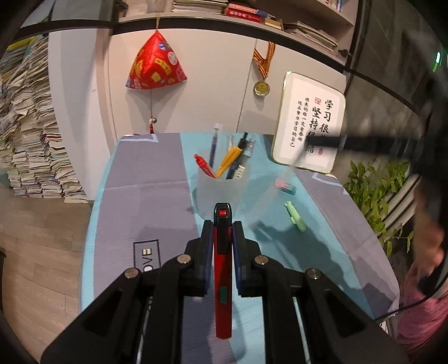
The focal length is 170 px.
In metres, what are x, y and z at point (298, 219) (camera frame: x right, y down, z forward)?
(0.133, 0.066, 0.283)

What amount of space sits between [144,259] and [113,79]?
23.30 inches

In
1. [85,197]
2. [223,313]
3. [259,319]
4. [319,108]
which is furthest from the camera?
[85,197]

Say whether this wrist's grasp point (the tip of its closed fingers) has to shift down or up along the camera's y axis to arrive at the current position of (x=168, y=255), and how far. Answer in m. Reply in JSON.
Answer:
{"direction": "down", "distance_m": 0.065}

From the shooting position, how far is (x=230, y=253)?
0.353 ft

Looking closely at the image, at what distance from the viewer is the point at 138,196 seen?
10.73 inches

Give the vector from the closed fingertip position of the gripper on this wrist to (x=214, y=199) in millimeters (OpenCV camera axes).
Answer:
(-13, -13, 98)

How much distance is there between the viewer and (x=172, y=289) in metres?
0.05

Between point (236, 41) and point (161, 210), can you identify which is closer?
point (161, 210)

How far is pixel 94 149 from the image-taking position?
0.53 metres

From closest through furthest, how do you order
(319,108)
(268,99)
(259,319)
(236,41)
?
(259,319), (319,108), (236,41), (268,99)

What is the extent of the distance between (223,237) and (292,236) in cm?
20.3

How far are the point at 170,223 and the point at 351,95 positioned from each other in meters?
1.02

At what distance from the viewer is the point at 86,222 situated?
2.271 ft

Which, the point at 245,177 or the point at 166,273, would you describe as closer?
the point at 166,273

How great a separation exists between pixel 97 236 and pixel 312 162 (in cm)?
49.1

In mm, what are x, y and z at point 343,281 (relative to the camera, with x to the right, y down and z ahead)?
(206, 169, 207)

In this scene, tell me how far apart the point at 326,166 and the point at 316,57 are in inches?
20.86

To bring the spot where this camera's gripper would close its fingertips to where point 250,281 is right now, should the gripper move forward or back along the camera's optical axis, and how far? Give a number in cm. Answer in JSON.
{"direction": "back", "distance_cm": 6.5}

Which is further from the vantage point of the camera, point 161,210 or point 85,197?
point 85,197

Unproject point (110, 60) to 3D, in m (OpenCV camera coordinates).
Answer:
(-0.388, -0.418, 0.372)

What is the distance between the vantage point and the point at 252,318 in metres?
0.17

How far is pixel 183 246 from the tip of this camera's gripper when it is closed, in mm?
126

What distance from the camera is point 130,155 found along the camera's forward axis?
344 mm

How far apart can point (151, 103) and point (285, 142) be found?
19.11 inches

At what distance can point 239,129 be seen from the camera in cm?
71.3

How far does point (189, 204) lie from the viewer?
28.4cm
